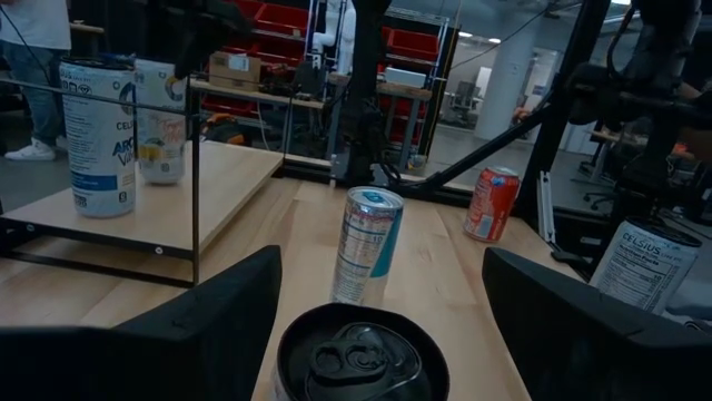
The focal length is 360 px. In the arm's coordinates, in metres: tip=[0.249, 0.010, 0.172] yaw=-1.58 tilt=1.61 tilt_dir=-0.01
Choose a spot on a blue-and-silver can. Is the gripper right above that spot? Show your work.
Blue-and-silver can: pixel (374, 205)
Where the gripper would land: (372, 347)
Gap right in the picture ≈ 0.011 m
Gap up in the picture ≈ 0.194 m
Picture right, in the arm's axes = (cos(yaw), sin(yaw)) = (cos(-1.58), sin(-1.58)) = (-0.009, -1.000)
Picture up, in the arm's axes = (-sin(yaw), cos(yaw)) = (1.000, -0.009)
Move = gap right × picture right + gap up × picture up = 0.011 × (-0.009, -1.000) + 0.194 × (1.000, -0.009) = (0.194, -0.013) m
Goal = tip + move = (0.249, 0.010) + (0.194, -0.013) = (0.443, -0.003) m
Distance to move = √(0.194² + (-0.013)²) = 0.194 m
Lined up (within 0.02 m)? 0.194 ≥ 0.02, so no
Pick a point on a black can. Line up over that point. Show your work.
Black can: pixel (357, 355)
Where the gripper would land: (372, 347)
Gap right in the picture ≈ -0.005 m
Gap up in the picture ≈ -0.004 m
Picture right, in the arm's axes = (cos(yaw), sin(yaw)) = (cos(-1.58), sin(-1.58)) = (-0.009, -1.000)
Picture up, in the arm's axes = (-sin(yaw), cos(yaw)) = (1.000, -0.009)
Move = gap right × picture right + gap up × picture up = -0.005 × (-0.009, -1.000) + (-0.004) × (1.000, -0.009) = (-0.004, 0.005) m
Goal = tip + move = (0.249, 0.010) + (-0.004, 0.005) = (0.245, 0.015) m
Distance to move = √((-0.004)² + 0.005²) = 0.006 m
Already lined up (within 0.02 m)? 0.006 < 0.02, so yes
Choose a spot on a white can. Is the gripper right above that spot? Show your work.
White can: pixel (97, 120)
Where the gripper would land: (372, 347)
Gap right in the picture ≈ -0.258 m
Gap up in the picture ≈ 0.247 m
Picture right, in the arm's axes = (cos(yaw), sin(yaw)) = (cos(-1.58), sin(-1.58)) = (-0.009, -1.000)
Picture up, in the arm's axes = (-sin(yaw), cos(yaw)) = (1.000, -0.009)
Move = gap right × picture right + gap up × picture up = -0.258 × (-0.009, -1.000) + 0.247 × (1.000, -0.009) = (0.249, 0.256) m
Goal = tip + move = (0.249, 0.010) + (0.249, 0.256) = (0.498, 0.266) m
Distance to move = √(0.249² + 0.256²) = 0.357 m
Lined up (within 0.02 m)? 0.357 ≥ 0.02, so no
